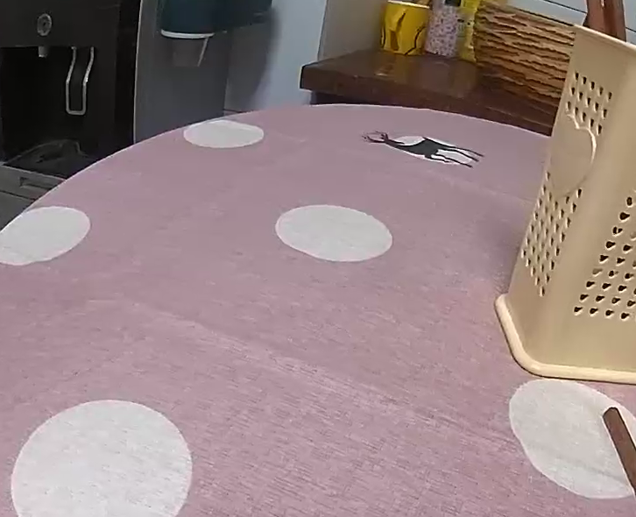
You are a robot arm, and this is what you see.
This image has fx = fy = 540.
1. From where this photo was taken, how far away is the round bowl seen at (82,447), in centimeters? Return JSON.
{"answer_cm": null}
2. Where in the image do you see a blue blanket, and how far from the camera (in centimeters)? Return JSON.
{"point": null, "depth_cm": null}
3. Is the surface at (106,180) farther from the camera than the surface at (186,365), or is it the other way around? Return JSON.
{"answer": "surface at (106,180)"}
